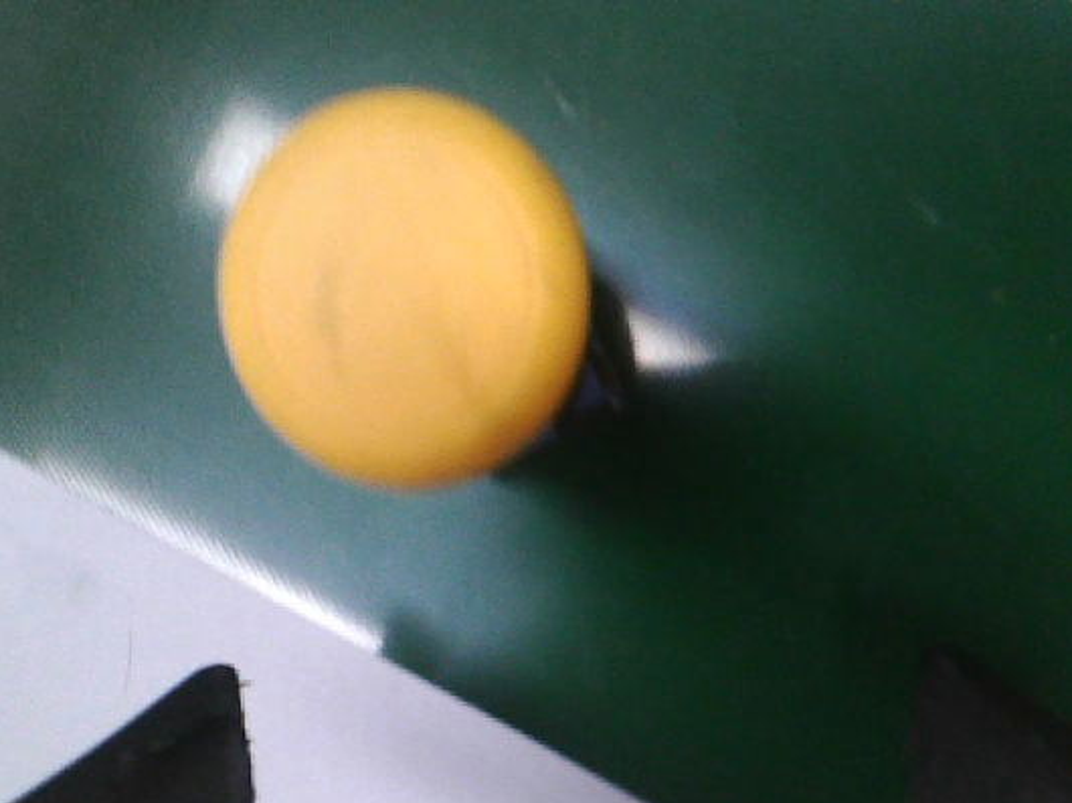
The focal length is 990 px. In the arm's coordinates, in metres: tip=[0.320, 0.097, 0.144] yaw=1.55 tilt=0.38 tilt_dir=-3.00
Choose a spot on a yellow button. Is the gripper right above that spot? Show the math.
Yellow button: at (407, 268)
Going straight down, the gripper lands at: (618, 645)
Gap right in the picture ~ -0.016 m
Gap up in the picture ~ 0.051 m
Picture right, in the arm's axes = (cos(yaw), sin(yaw)) = (cos(1.55), sin(1.55)) = (0.021, 1.000)
Picture up, in the arm's axes = (-sin(yaw), cos(yaw)) = (-1.000, 0.021)
Move = gap right * picture right + gap up * picture up = -0.016 * (0.021, 1.000) + 0.051 * (-1.000, 0.021) = (-0.051, -0.015) m
Target = tip + move = (0.320, 0.097) + (-0.051, -0.015) = (0.269, 0.082) m
Distance to move = sqrt((-0.051)**2 + (-0.015)**2) = 0.053 m
Lined up (within 0.02 m)? 0.053 >= 0.02, so no
